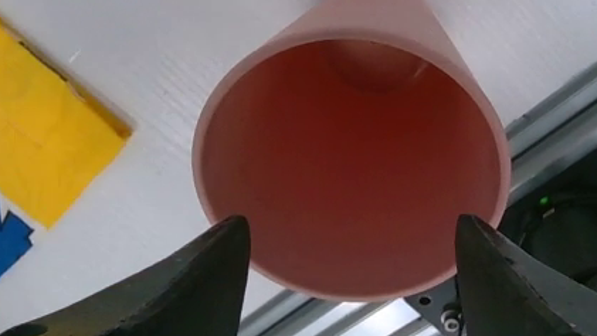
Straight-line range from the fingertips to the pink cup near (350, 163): 8 centimeters.
